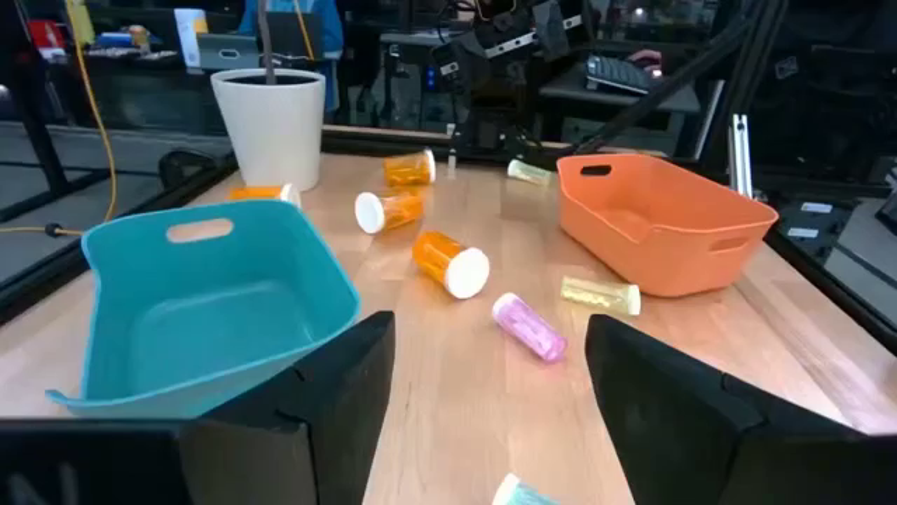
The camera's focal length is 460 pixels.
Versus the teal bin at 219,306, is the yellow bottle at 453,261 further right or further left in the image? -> right
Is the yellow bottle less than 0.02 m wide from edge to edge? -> No.
